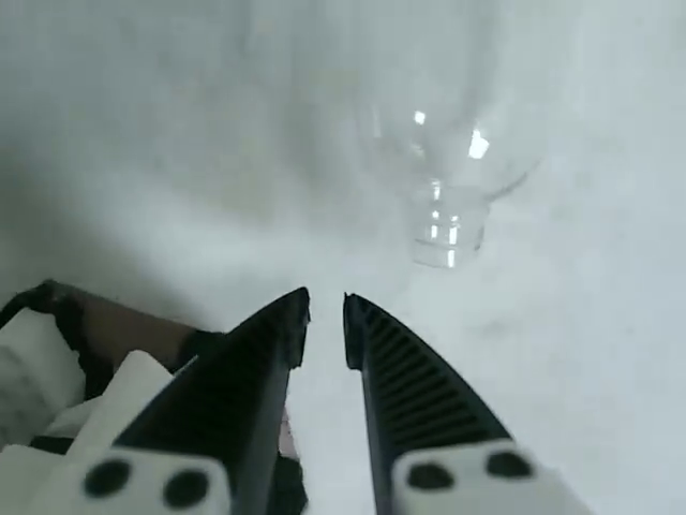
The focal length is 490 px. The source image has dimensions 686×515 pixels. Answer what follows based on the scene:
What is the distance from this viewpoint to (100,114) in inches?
5.58

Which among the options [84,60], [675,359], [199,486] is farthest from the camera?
[675,359]

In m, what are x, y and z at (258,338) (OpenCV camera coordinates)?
(-0.018, 0.021, 0.114)

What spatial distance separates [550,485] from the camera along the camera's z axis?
0.075 metres

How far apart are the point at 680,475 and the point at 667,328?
0.257 feet

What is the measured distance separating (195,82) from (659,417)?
0.207m

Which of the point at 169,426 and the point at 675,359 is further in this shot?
the point at 675,359

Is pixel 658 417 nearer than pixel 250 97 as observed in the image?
No

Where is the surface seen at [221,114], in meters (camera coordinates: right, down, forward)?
(-0.033, -0.039, 0.142)

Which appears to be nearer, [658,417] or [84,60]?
[84,60]

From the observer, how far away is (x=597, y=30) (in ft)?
0.425

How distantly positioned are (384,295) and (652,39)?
4.18 inches

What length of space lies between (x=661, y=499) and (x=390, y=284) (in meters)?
0.162

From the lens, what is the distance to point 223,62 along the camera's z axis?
0.444 feet

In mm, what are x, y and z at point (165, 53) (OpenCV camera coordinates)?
(-47, -54, 134)

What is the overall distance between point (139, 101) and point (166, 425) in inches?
3.72

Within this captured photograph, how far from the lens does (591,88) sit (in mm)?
137

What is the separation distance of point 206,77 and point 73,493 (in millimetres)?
107

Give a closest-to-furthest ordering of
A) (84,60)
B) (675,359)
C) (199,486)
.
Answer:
(199,486) < (84,60) < (675,359)

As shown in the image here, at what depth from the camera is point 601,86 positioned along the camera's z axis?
136mm

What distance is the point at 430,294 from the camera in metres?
0.168

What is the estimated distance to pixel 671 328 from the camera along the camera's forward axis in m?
0.172

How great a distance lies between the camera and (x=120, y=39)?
133 mm
